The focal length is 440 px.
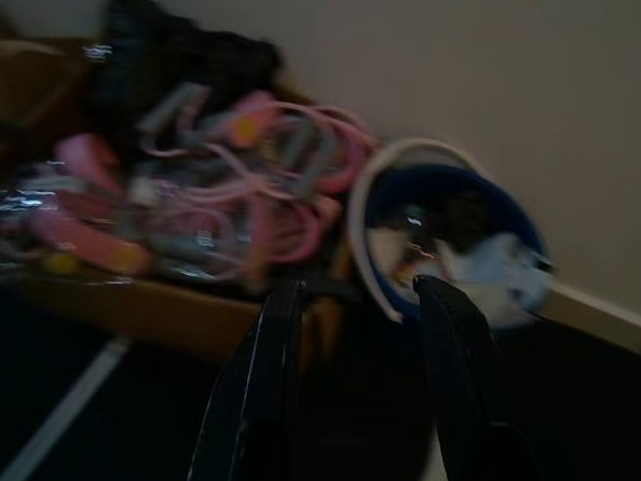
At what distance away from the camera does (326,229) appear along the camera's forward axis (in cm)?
61.6

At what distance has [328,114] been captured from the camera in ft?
2.373

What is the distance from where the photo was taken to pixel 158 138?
63.9 cm

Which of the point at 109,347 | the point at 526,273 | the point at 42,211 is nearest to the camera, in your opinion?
the point at 42,211

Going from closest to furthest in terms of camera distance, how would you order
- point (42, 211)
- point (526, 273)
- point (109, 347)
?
point (42, 211) < point (526, 273) < point (109, 347)

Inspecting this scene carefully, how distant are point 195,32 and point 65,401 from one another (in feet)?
2.143

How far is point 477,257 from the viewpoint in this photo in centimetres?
66.9

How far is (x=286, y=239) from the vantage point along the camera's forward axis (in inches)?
23.41

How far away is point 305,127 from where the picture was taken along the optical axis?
0.617 meters

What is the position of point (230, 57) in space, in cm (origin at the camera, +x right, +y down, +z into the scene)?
(-14.4, -29.2, 70.1)

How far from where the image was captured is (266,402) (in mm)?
68

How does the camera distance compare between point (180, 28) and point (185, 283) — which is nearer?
point (185, 283)

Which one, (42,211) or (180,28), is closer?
(42,211)

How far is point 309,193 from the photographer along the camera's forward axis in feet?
1.929

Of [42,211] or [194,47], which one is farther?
[194,47]

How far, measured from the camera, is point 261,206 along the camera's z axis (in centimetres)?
57.2

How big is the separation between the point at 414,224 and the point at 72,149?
1.661 feet

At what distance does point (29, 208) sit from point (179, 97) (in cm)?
25.6

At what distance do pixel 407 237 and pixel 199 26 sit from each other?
0.499m

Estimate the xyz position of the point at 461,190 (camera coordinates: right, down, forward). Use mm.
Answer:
(227, -80, 704)

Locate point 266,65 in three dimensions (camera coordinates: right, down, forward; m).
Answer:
(-0.088, -0.284, 0.711)

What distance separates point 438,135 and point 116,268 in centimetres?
52.1

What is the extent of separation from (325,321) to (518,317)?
0.868 ft
